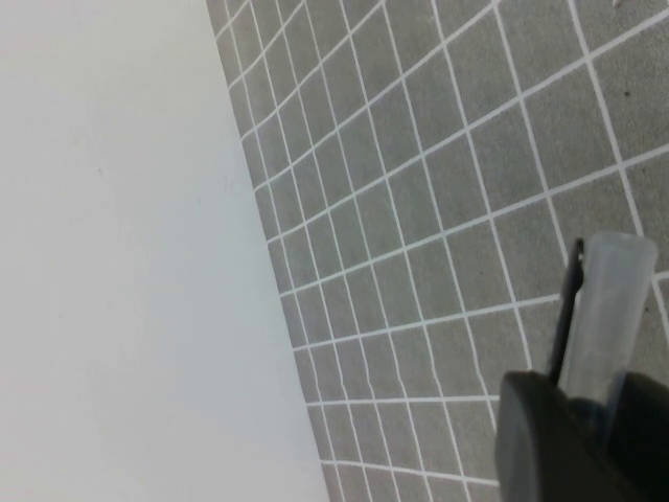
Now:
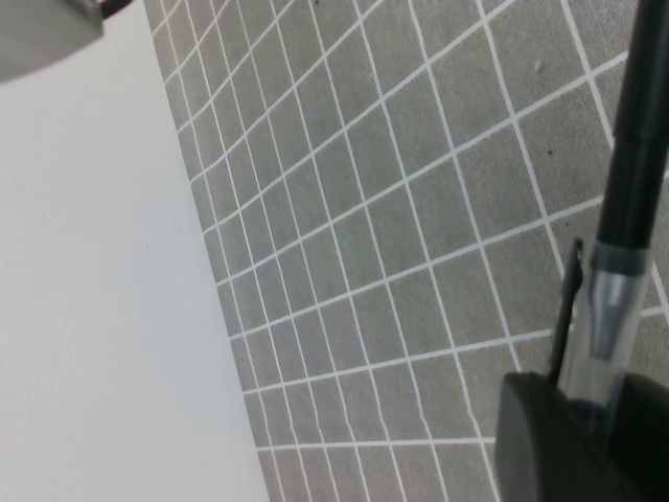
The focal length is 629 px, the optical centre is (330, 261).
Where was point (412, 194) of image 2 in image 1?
[474, 143]
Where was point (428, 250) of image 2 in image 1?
[489, 202]
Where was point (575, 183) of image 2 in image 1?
[655, 126]
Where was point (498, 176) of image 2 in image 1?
[569, 120]
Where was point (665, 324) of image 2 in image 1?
out of view
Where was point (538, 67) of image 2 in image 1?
[616, 2]
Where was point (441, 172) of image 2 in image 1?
[507, 118]
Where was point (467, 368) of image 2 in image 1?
[528, 323]
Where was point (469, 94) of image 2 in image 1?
[540, 34]
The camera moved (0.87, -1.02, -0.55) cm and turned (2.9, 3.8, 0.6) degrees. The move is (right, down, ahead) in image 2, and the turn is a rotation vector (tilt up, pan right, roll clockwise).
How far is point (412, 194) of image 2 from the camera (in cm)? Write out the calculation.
Match in image 1: (474, 143)
Lens distortion: small
Corrected for the turn = (474, 143) rotated by (-2.9, -3.8, -0.6) degrees = (429, 176)
Disparity in y = 176 - 194 = -18 px
Pixels from centre = 176 - 261 = -85 px
Depth = (focal length · move down - pixels from centre · move ahead) / disparity = (629 · (-1.02) - (-85) · (-0.55)) / (-18) = (-641.58 - 46.75) / (-18) = -688.33 / (-18) = 38.2 cm
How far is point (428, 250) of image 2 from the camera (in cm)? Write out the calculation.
Match in image 1: (489, 202)
Lens distortion: small
Corrected for the turn = (489, 202) rotated by (-2.9, -3.8, -0.6) degrees = (444, 233)
Disparity in y = 233 - 250 = -17 px
Pixels from centre = 233 - 261 = -28 px
Depth = (focal length · move down - pixels from centre · move ahead) / disparity = (629 · (-1.02) - (-28) · (-0.55)) / (-17) = (-641.58 - 15.4) / (-17) = -656.98 / (-17) = 38.6 cm
